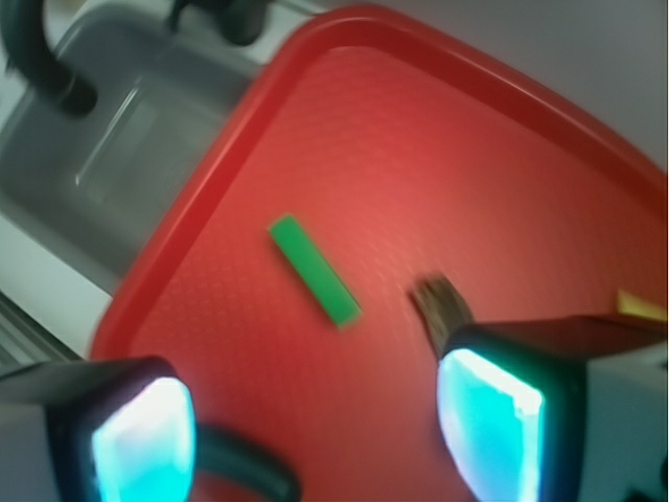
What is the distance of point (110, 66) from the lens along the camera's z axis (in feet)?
0.816

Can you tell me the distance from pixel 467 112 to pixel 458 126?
0.012m

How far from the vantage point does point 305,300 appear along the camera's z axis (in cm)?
20.8

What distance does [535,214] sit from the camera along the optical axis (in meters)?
0.203

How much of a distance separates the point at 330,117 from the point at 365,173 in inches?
1.72

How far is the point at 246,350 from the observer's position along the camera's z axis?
206 millimetres

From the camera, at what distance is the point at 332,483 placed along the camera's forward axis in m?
0.192

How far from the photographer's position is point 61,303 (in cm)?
22.6

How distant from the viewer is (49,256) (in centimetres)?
23.3

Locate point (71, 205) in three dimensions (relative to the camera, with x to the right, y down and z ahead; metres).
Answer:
(-0.178, -0.037, 0.239)

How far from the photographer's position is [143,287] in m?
0.204

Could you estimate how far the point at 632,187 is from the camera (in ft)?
0.649

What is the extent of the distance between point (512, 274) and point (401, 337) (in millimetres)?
76

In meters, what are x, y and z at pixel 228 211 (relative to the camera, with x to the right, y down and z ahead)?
(-0.057, -0.028, 0.218)

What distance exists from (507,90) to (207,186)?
194mm

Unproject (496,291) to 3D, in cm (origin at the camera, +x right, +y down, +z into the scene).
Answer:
(10.5, 2.1, 19.9)

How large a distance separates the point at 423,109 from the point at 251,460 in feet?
0.767

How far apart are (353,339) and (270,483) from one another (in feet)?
0.297
